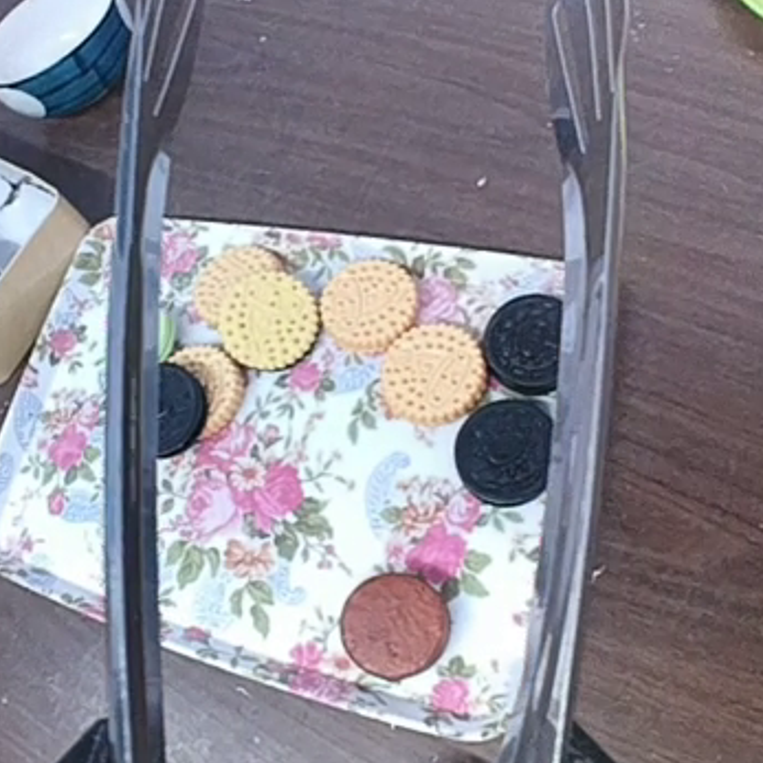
Q1. On which side should I place a label so it stays clear of the black cookie @ (502, 443), right or left?
A1. left

Q2. Dragging the black cookie @ (502, 443) to the left in the image: away from the centre or toward the centre?
A2. toward the centre

